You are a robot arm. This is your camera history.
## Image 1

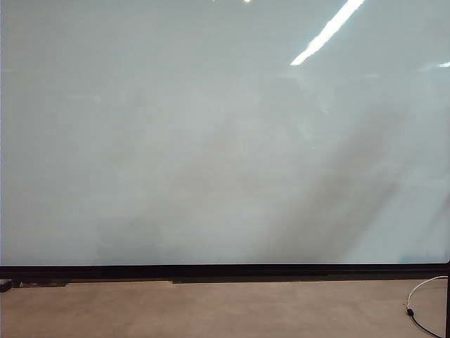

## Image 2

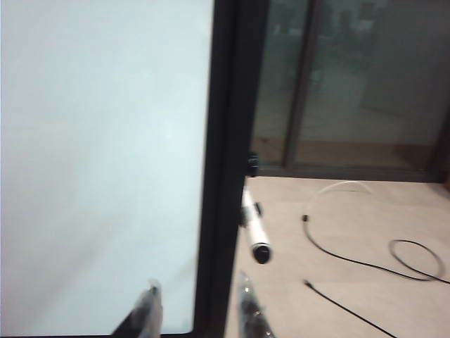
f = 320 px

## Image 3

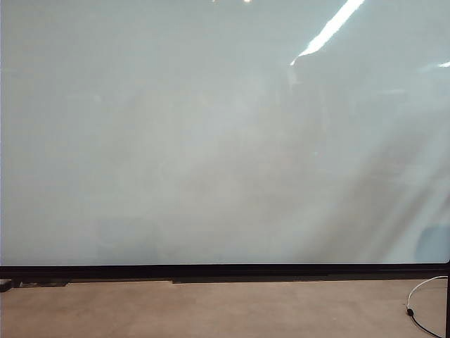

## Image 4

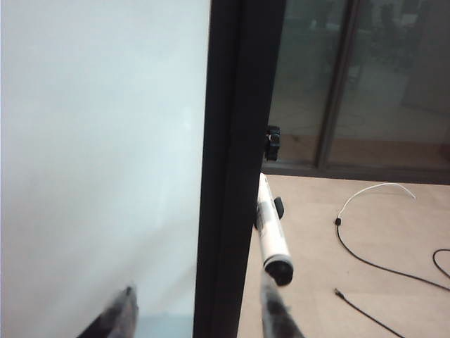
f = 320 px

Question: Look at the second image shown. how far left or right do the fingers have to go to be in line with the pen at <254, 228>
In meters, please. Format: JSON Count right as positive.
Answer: {"right_m": 0.027}

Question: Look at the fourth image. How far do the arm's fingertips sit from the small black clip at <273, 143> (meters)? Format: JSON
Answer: {"estimate_m": 0.114}

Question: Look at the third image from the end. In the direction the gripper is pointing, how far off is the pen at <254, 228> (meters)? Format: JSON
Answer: {"estimate_m": 0.137}

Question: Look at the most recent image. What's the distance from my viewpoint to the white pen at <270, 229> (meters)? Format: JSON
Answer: {"estimate_m": 0.189}

